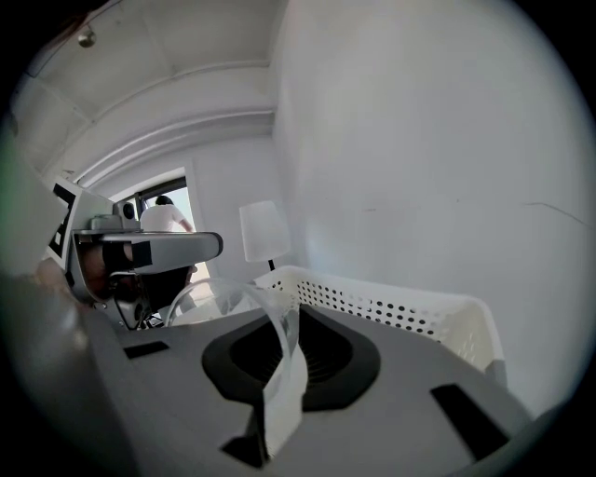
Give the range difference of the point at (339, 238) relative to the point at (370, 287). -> It's 18.4 inches farther away.
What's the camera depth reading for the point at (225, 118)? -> About 39.9 inches from the camera.
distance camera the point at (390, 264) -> It's roughly 15.5 inches from the lens.
